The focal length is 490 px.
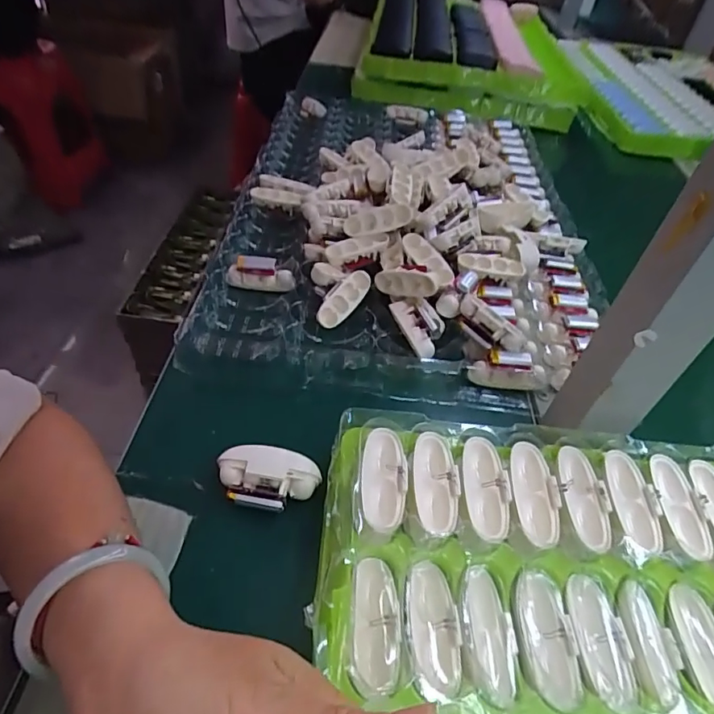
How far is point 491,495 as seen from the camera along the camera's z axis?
0.990 ft

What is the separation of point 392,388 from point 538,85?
72.9cm

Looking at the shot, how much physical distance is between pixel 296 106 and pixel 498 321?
1.777 ft

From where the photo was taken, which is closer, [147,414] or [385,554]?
[385,554]

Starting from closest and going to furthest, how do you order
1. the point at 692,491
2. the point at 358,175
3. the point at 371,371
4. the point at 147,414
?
1. the point at 692,491
2. the point at 147,414
3. the point at 371,371
4. the point at 358,175

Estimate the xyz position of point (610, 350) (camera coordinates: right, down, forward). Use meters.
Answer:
(0.157, -0.004, 0.306)

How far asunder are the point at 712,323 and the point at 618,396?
6.7 cm

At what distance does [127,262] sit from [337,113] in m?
1.18

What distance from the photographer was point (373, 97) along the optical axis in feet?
2.79

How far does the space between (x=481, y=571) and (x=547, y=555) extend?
4.2cm

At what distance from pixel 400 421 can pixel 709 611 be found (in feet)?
0.68

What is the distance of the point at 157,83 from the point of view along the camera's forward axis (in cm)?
212.1

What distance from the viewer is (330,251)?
0.45 metres

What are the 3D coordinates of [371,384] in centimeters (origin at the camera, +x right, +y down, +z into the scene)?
(1.2, 2.2, 39.1)

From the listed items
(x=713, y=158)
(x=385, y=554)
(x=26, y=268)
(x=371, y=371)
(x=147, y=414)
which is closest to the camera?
(x=713, y=158)

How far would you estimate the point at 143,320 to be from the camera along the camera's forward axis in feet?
3.91

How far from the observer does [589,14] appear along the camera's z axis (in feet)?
4.90

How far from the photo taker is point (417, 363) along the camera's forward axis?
38.4 cm

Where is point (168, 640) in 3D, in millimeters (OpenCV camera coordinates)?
(-68, 102, 178)

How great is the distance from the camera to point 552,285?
49.9 cm

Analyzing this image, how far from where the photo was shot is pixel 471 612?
27.1 centimetres

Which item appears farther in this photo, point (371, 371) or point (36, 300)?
point (36, 300)
